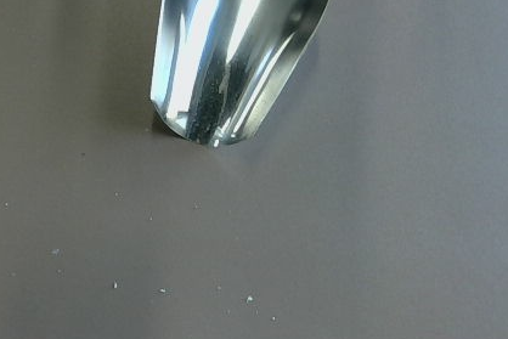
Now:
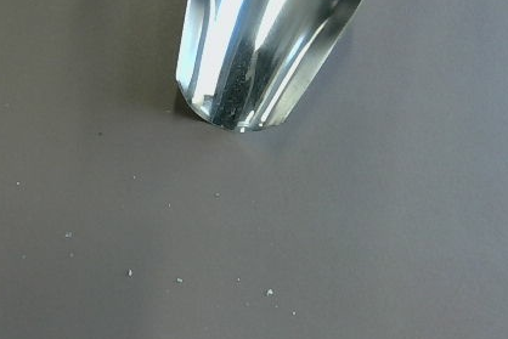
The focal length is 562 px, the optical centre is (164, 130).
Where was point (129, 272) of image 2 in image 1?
[114, 285]
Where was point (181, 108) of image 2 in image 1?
[158, 126]
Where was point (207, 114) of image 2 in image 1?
[182, 131]
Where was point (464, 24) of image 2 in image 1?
[425, 35]
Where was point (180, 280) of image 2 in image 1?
[163, 290]
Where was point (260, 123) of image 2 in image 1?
[233, 136]
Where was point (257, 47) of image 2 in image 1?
[227, 65]
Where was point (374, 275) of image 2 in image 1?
[350, 278]
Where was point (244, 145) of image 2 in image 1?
[220, 158]
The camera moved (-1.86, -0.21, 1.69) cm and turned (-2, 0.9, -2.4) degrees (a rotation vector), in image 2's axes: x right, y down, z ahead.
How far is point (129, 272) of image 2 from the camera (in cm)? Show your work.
Same point in image 1: (114, 285)
Lens distortion: small
Without the rotation = (114, 285) rotated by (2, -0.9, 2.4) degrees = (100, 262)
Shift in x = 100 - 129 = -29 px
Pixels from centre = 100 - 164 = -64 px
Depth = (focal length * move right - pixels from centre * move ahead) / shift = (562 * (-1.86) - (-64) * 1.69) / (-29) = (-1045.32 - (-108.16)) / (-29) = -937.16 / (-29) = 32.3 cm
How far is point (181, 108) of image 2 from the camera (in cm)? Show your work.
Same point in image 1: (158, 126)
Lens distortion: small
Without the rotation = (158, 126) rotated by (2, -0.9, 2.4) degrees = (150, 106)
Shift in x = 150 - 181 = -31 px
Pixels from centre = 150 - 164 = -14 px
Depth = (focal length * move right - pixels from centre * move ahead) / shift = (562 * (-1.86) - (-14) * 1.69) / (-31) = (-1045.32 - (-23.66)) / (-31) = -1021.66 / (-31) = 33.0 cm
